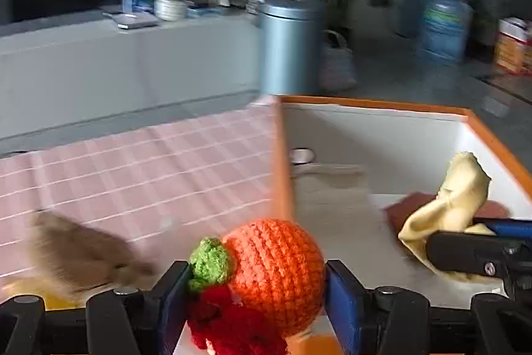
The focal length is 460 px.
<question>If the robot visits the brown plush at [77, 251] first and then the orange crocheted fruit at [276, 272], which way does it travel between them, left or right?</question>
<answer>Right</answer>
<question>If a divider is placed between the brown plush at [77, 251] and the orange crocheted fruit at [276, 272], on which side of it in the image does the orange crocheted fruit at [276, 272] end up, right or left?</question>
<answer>Right</answer>
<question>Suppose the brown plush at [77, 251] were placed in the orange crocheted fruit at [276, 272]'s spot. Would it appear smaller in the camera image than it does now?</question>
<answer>No</answer>
